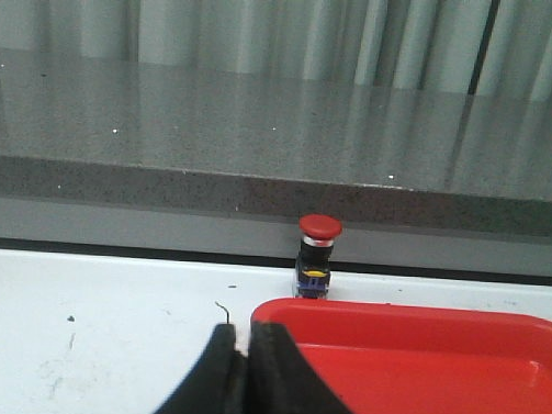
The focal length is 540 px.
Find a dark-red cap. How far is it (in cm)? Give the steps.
Position in the image: (318, 225)
Edge pixels: (300, 227), (341, 227)
Span in the image = 341 − 300 = 41 px
Real span ≈ 3.7 cm
Depth = focal length × real span / span in the image = 540 × 3.7 / 41 = 48.7 cm
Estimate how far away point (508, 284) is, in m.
0.57
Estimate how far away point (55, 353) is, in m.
0.40
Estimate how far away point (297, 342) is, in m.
0.44
